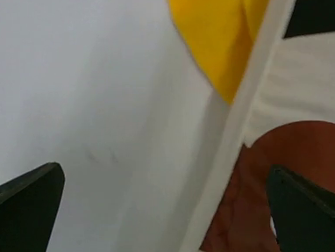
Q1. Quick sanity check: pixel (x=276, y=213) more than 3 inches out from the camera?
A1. yes

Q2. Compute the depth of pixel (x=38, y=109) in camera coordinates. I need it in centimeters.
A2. 24.0 centimeters

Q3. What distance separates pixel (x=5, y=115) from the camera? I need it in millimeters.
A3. 243 millimeters

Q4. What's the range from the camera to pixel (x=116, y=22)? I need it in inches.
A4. 8.7 inches

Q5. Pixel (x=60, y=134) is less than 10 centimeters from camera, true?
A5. no

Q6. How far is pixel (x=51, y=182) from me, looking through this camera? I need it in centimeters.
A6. 14.3 centimeters

